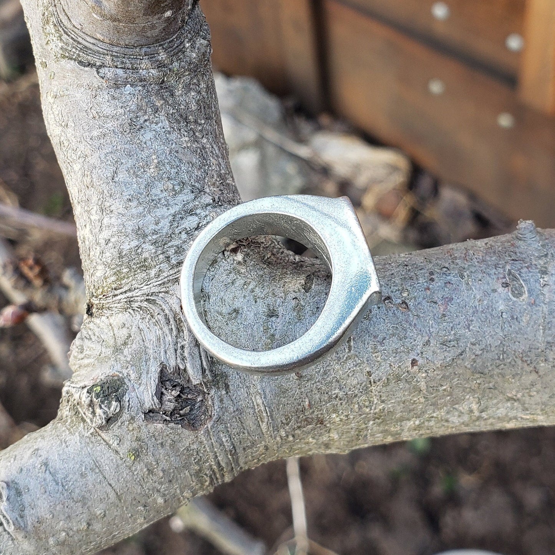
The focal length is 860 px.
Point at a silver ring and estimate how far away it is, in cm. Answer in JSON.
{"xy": [309, 231], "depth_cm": 12.1}
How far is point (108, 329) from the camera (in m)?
0.121
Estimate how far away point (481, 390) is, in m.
0.120
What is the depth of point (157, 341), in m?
0.118
